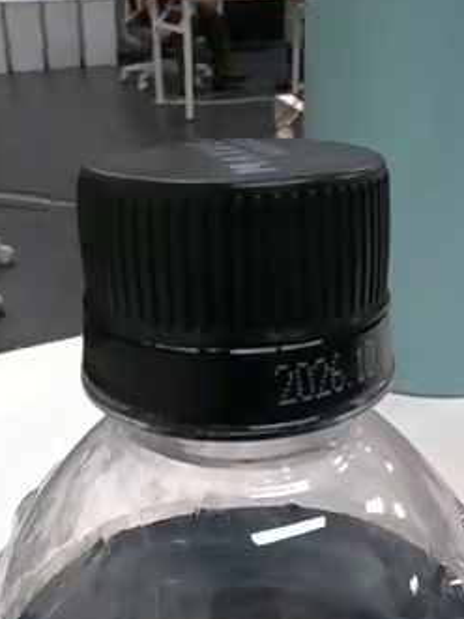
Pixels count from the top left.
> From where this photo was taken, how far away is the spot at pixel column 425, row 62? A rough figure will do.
1 ft
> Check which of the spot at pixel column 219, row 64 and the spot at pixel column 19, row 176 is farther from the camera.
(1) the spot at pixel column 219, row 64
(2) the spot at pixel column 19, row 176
1
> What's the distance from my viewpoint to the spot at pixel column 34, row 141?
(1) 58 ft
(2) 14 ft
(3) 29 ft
2
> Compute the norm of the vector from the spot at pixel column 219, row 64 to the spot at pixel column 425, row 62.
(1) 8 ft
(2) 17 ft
2
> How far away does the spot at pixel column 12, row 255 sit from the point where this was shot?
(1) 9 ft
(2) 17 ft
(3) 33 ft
1
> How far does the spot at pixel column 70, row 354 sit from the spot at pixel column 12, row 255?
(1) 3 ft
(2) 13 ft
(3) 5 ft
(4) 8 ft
4
